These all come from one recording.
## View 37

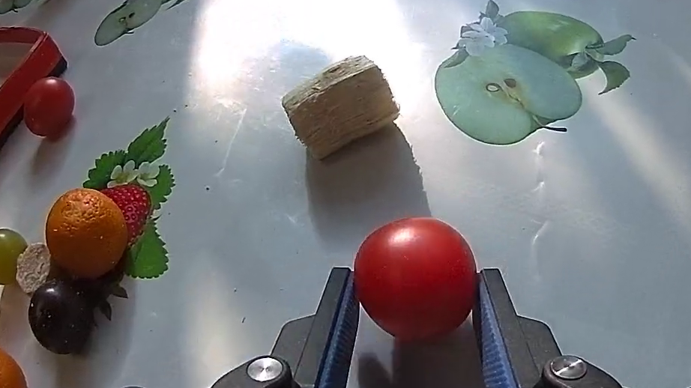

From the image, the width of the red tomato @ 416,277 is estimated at 3.1 cm.
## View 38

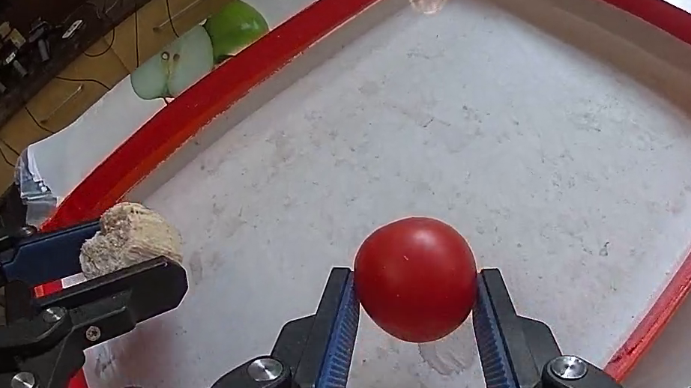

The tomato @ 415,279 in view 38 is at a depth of 10.8 cm.
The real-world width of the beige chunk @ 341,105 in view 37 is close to 3.7 cm.
